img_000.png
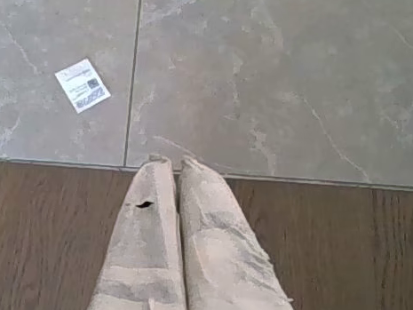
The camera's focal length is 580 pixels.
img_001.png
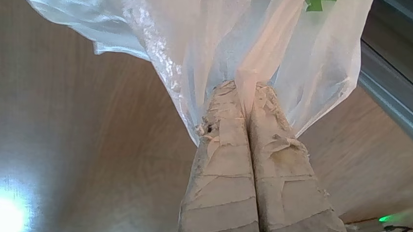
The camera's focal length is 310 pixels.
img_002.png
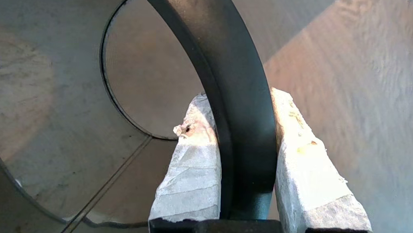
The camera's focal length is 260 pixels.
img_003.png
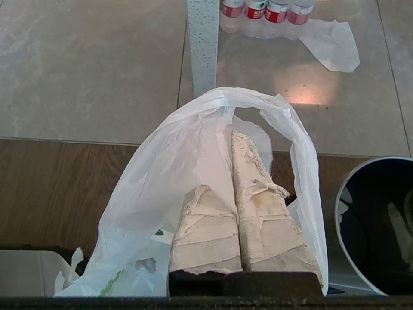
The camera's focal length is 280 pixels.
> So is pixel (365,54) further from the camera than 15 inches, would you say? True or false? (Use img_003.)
True.
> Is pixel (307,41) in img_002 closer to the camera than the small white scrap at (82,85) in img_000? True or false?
True.
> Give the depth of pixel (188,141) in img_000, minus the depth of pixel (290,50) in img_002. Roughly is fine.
5 inches.
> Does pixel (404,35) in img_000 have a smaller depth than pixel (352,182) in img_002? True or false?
False.
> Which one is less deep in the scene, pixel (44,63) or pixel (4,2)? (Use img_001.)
Pixel (4,2).
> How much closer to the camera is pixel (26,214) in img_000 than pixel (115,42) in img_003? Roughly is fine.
6 inches.
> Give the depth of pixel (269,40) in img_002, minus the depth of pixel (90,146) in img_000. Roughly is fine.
-5 inches.
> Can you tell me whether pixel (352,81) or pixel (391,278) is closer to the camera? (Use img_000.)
Pixel (391,278).
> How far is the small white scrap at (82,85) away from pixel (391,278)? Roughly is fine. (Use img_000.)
Around 18 inches.
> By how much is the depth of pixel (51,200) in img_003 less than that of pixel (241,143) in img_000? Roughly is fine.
4 inches.
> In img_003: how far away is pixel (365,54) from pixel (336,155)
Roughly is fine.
Around 14 inches.
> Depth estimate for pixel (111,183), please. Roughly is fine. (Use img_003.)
Around 27 inches.
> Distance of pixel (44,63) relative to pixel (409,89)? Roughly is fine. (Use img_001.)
Around 20 inches.
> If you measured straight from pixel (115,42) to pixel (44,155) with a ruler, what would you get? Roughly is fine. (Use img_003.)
Around 15 inches.
